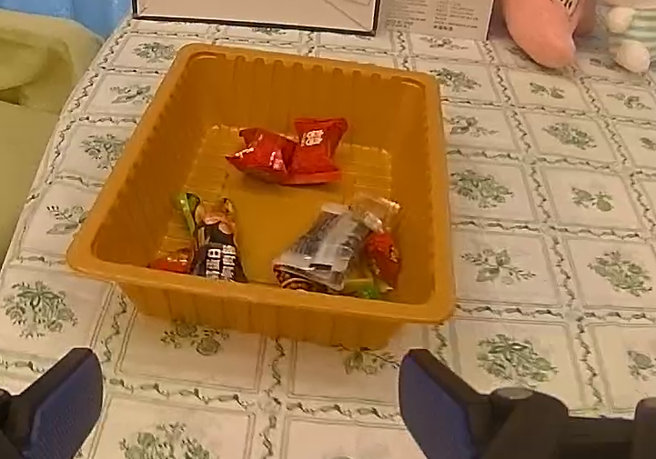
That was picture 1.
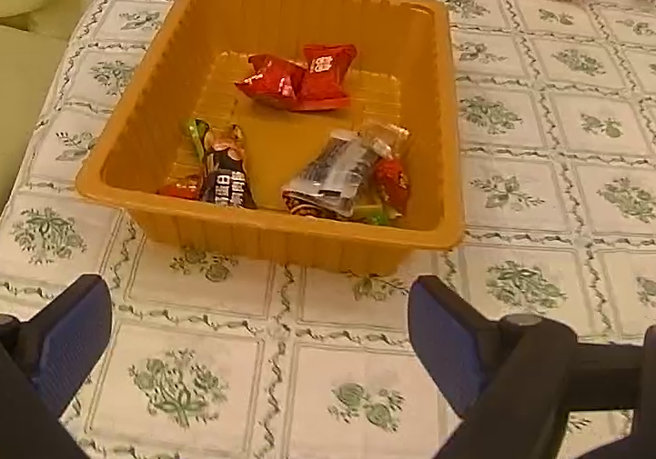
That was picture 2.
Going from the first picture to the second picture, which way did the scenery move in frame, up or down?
up

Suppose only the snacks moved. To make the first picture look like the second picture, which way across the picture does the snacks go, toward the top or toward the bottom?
toward the top

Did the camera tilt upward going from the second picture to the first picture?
yes

